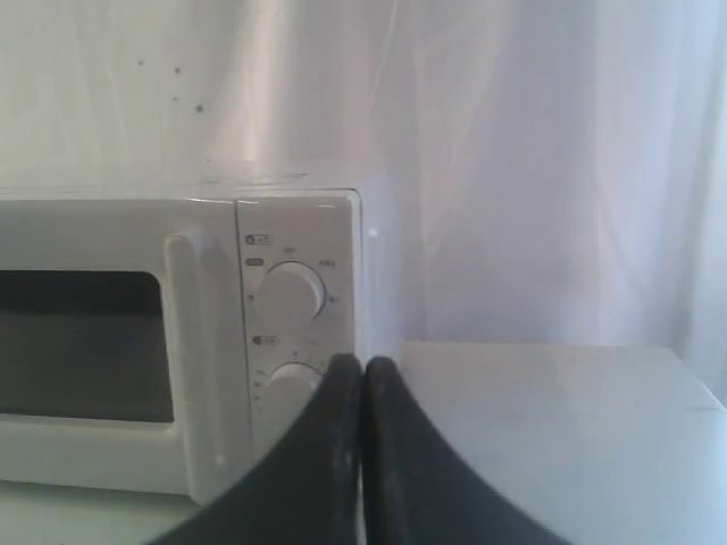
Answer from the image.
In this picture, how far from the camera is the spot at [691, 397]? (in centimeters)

58.2

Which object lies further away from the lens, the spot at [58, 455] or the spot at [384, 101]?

spot at [384, 101]

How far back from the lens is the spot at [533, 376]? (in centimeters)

65.0

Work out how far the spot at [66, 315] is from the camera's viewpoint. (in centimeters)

44.4

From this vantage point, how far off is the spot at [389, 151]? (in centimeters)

78.3

